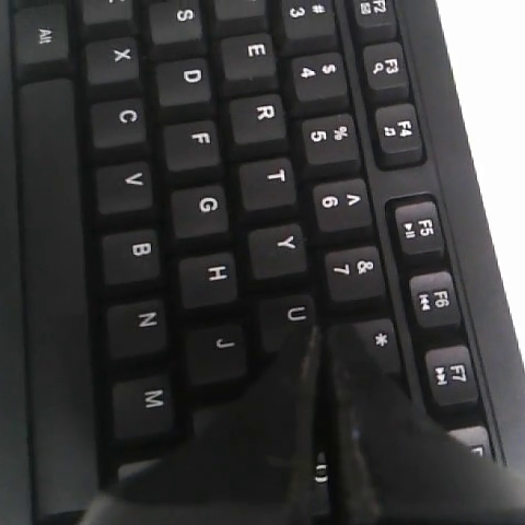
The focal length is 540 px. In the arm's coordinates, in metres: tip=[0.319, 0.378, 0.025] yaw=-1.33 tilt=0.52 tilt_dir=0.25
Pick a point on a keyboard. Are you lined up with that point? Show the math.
Keyboard: pixel (185, 165)
Going straight down, the gripper lands at: (321, 386)
Gap right in the picture ≈ -0.038 m
Gap up in the picture ≈ 0.057 m
Picture right, in the arm's axes = (cos(yaw), sin(yaw)) = (cos(-1.33), sin(-1.33)) = (0.238, -0.971)
Picture up, in the arm's axes = (-sin(yaw), cos(yaw)) = (0.971, 0.238)
Move = gap right × picture right + gap up × picture up = -0.038 × (0.238, -0.971) + 0.057 × (0.971, 0.238) = (0.046, 0.050) m
New position = tip + move = (0.319, 0.378) + (0.046, 0.050) = (0.365, 0.428) m
Length of the move = √(0.046² + 0.050²) = 0.068 m
Lined up (within 0.02 m)? 0.068 ≥ 0.02, so no
